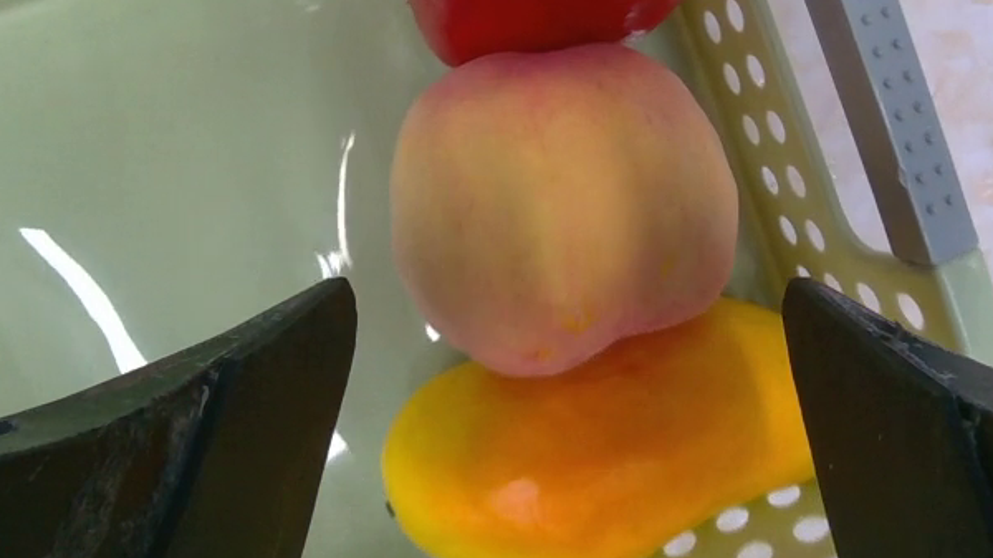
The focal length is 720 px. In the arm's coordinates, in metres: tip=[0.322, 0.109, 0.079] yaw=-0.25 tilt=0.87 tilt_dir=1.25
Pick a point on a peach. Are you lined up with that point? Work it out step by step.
Peach: at (565, 192)
Spot straight below the gripper: (568, 292)
Offset right in the picture: about -0.001 m
Offset up in the picture: about 0.020 m
Picture right, in the arm's axes = (cos(yaw), sin(yaw)) = (cos(-0.25), sin(-0.25)) = (0.969, -0.247)
Picture up, in the arm's axes = (-sin(yaw), cos(yaw)) = (0.247, 0.969)
Move = offset right * picture right + offset up * picture up = -0.001 * (0.969, -0.247) + 0.020 * (0.247, 0.969) = (0.004, 0.020) m
Goal = tip + move = (0.322, 0.109) + (0.004, 0.020) = (0.326, 0.129) m
Distance to move = sqrt(0.004^2 + 0.020^2) = 0.02040 m
Lined up (within 0.02 m)? 0.02040 >= 0.02, so no
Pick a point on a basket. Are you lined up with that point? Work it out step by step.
Basket: at (161, 65)
Spot straight below the gripper: (568, 292)
Offset right in the picture: about -0.109 m
Offset up in the picture: about 0.055 m
Picture right, in the arm's axes = (cos(yaw), sin(yaw)) = (cos(-0.25), sin(-0.25)) = (0.969, -0.247)
Picture up, in the arm's axes = (-sin(yaw), cos(yaw)) = (0.247, 0.969)
Move = offset right * picture right + offset up * picture up = -0.109 * (0.969, -0.247) + 0.055 * (0.247, 0.969) = (-0.092, 0.080) m
Goal = tip + move = (0.322, 0.109) + (-0.092, 0.080) = (0.230, 0.189) m
Distance to move = sqrt((-0.092)^2 + 0.080^2) = 0.122 m
Lined up (within 0.02 m)? 0.122 >= 0.02, so no
